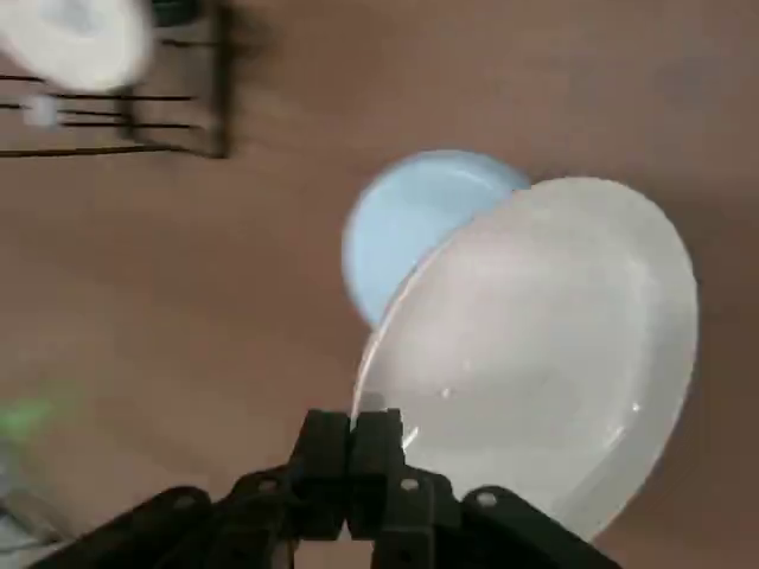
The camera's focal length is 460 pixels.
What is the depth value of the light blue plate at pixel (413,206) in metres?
0.350
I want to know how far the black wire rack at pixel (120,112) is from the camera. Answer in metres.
0.471
